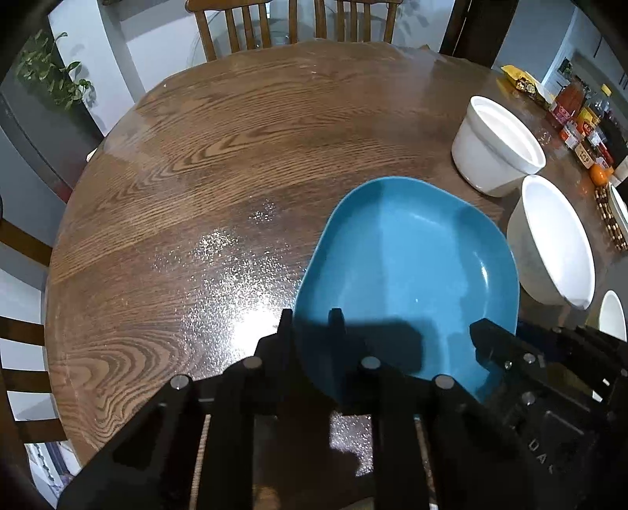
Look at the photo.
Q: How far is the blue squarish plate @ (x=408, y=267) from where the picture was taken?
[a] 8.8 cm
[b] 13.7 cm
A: b
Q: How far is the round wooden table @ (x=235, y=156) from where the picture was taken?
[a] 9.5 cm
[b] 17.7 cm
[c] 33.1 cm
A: b
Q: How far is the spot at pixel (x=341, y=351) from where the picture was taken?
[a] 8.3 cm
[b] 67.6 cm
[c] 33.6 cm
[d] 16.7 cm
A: a
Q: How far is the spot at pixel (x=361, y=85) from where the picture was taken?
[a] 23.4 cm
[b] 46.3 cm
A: a
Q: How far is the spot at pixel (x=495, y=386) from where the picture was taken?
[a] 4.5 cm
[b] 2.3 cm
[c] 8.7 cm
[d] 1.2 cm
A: c
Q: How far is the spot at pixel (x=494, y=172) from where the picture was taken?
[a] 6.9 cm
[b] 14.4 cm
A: b
